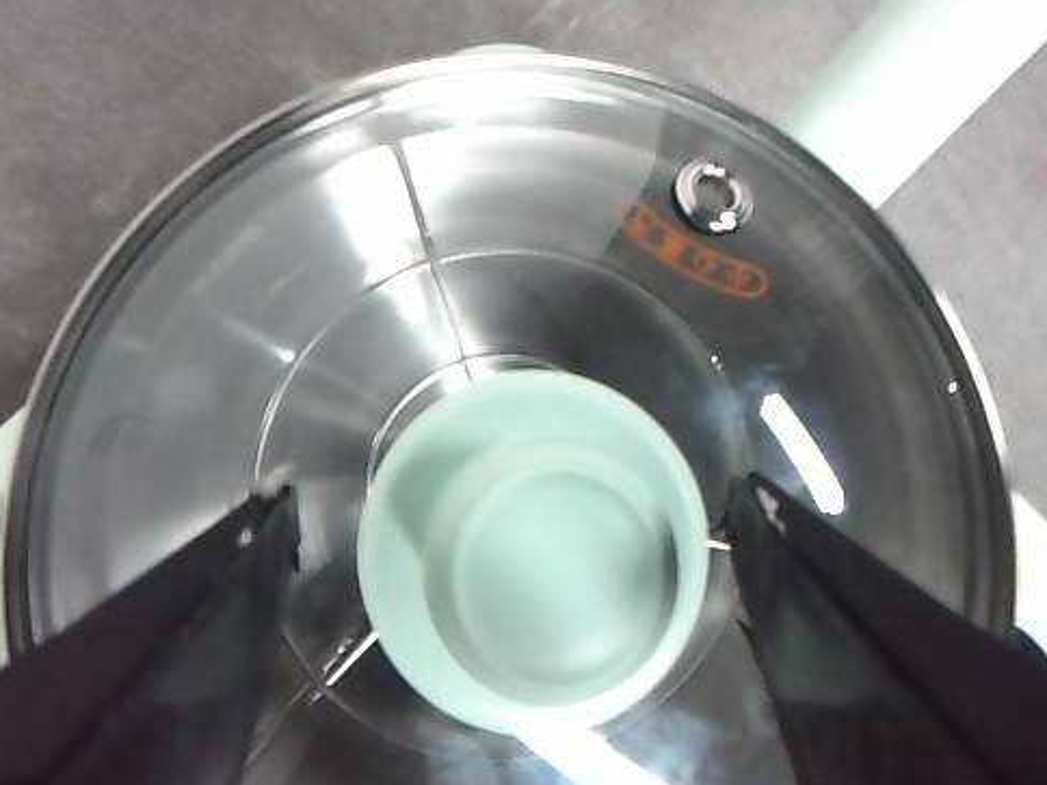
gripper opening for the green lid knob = 4.8 cm
